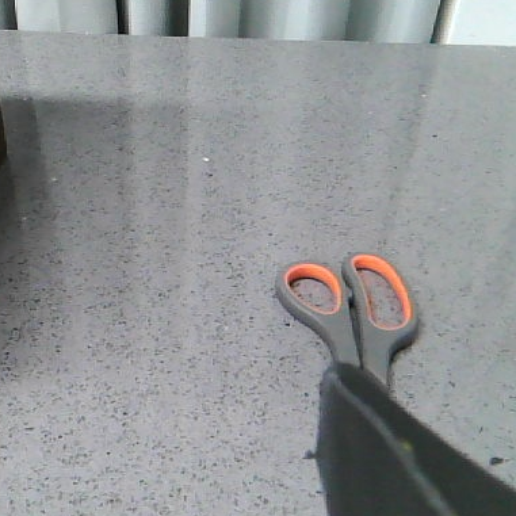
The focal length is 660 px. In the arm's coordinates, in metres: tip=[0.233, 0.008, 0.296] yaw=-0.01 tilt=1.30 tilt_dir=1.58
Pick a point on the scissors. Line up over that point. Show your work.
Scissors: at (364, 343)
Spot straight below the gripper: below the image
Gap right in the image ≈ 0.098 m
Gap up in the image ≈ 0.172 m
Image right, in the arm's axes = (cos(yaw), sin(yaw)) = (cos(-0.01), sin(-0.01)) = (1.000, -0.010)
Image up, in the arm's axes = (-sin(yaw), cos(yaw)) = (0.010, 1.000)
Move = gap right × image right + gap up × image up = 0.098 × (1.000, -0.010) + 0.172 × (0.010, 1.000) = (0.100, 0.171) m
Goal = tip + move = (0.233, 0.008) + (0.100, 0.171) = (0.333, 0.179) m
Distance to move = √(0.100² + 0.171²) = 0.198 m
Lined up already (within 0.02 m)? 0.198 ≥ 0.02, so no
